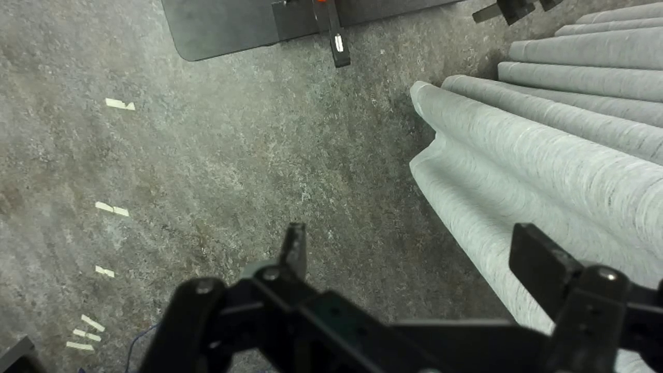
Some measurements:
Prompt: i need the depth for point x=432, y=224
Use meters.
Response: approximately 1.557 m

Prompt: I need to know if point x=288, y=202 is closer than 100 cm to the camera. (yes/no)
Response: no

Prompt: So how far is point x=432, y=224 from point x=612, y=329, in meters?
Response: approximately 1.516 m

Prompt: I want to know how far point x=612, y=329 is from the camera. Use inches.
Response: approximately 3.4 in

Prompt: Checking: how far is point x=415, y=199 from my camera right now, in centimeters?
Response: approximately 152.5 cm

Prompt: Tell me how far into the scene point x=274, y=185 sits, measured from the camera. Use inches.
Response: approximately 59.6 in

